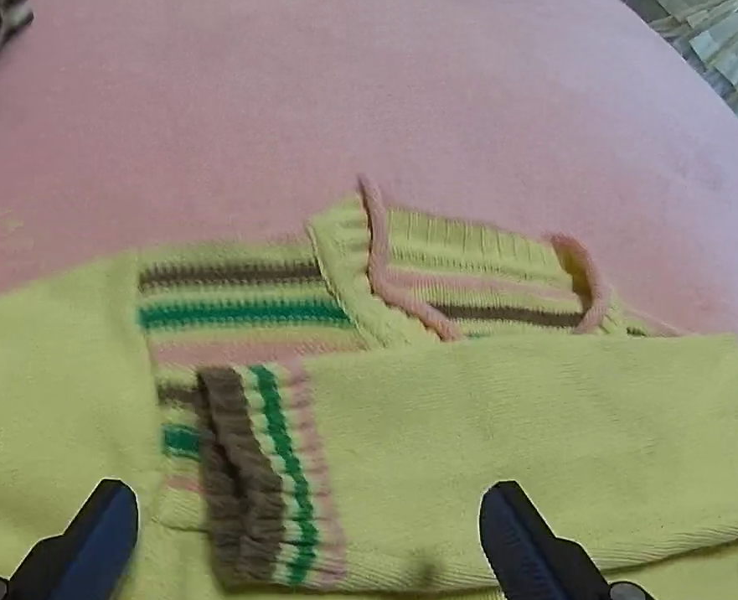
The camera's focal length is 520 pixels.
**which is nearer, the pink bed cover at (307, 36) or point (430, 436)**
Point (430, 436)

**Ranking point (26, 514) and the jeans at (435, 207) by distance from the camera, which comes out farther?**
No jeans in view

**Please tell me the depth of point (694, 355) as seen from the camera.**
0.242 m

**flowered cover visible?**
Nope

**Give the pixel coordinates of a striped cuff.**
(273, 480)

